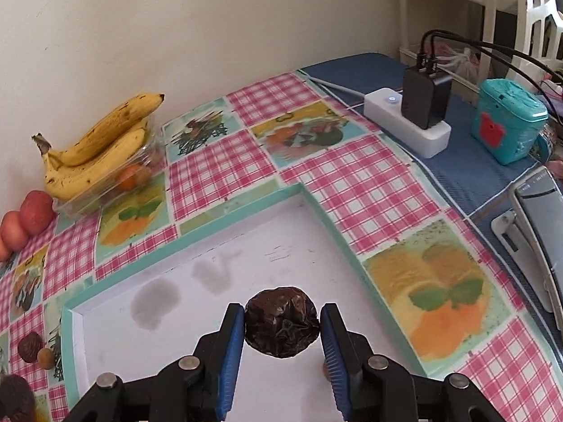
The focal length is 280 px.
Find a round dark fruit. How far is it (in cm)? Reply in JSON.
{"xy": [282, 328], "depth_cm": 10.7}
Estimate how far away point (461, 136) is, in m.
0.280
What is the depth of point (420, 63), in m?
0.209
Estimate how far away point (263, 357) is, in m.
0.198
